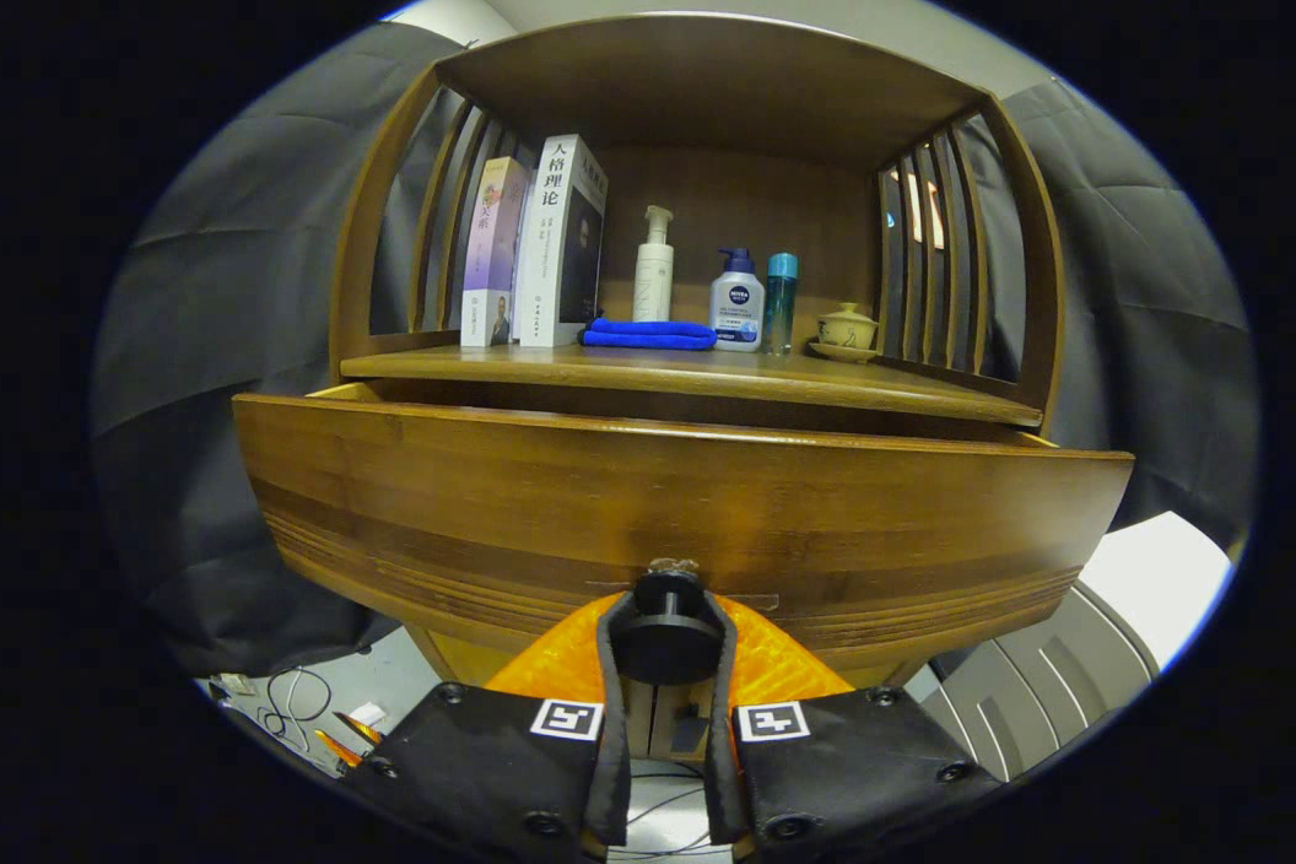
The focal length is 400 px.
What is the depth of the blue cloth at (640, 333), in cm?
40.3
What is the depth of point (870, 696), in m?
0.064
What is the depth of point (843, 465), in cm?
13.1
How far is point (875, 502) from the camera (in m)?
0.136
